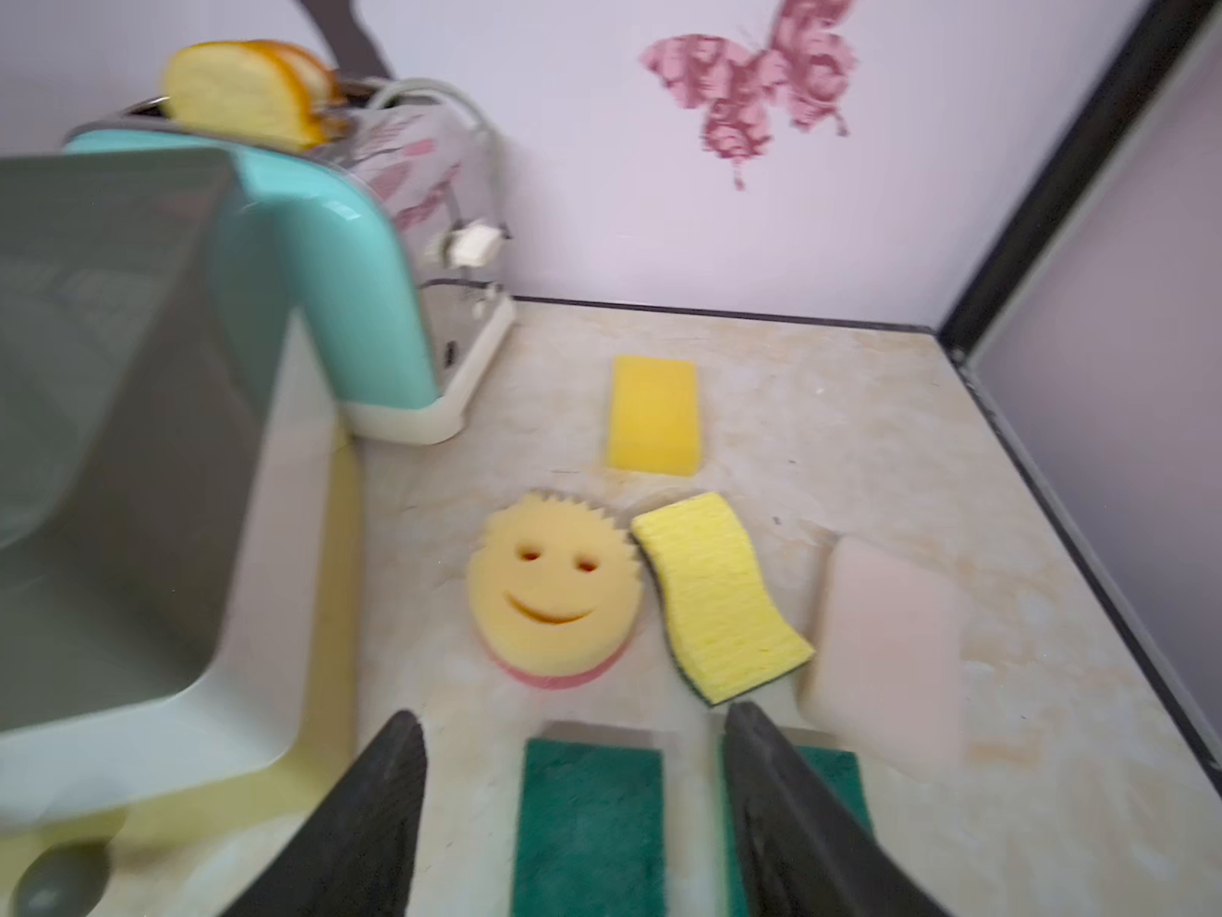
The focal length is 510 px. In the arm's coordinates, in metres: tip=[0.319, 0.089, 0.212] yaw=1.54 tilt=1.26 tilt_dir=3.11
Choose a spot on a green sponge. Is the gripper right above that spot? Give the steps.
Green sponge: at (588, 851)
Where the gripper would land: (571, 890)
Gap right in the image ≈ 0.008 m
Gap up in the image ≈ 0.013 m
Image right, in the arm's axes = (cos(yaw), sin(yaw)) = (cos(1.54), sin(1.54)) = (0.031, 1.000)
Image up, in the arm's axes = (-sin(yaw), cos(yaw)) = (-1.000, 0.031)
Move = gap right * image right + gap up * image up = 0.008 * (0.031, 1.000) + 0.013 * (-1.000, 0.031) = (-0.013, 0.008) m
Target = tip + move = (0.319, 0.089) + (-0.013, 0.008) = (0.306, 0.097) m
Length of the move = sqrt((-0.013)^2 + 0.008^2) = 0.015 m
Lined up (within 0.02 m)? 0.015 < 0.02, so yes
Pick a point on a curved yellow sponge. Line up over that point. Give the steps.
Curved yellow sponge: at (731, 638)
Where the gripper would land: (571, 890)
Gap right in the image ≈ 0.091 m
Gap up in the image ≈ 0.107 m
Image right, in the arm's axes = (cos(yaw), sin(yaw)) = (cos(1.54), sin(1.54)) = (0.031, 1.000)
Image up, in the arm's axes = (-sin(yaw), cos(yaw)) = (-1.000, 0.031)
Move = gap right * image right + gap up * image up = 0.091 * (0.031, 1.000) + 0.107 * (-1.000, 0.031) = (-0.104, 0.094) m
Target = tip + move = (0.319, 0.089) + (-0.104, 0.094) = (0.215, 0.183) m
Length of the move = sqrt((-0.104)^2 + 0.094^2) = 0.140 m
Lined up before the move (within 0.02 m)? 0.140 >= 0.02, so no
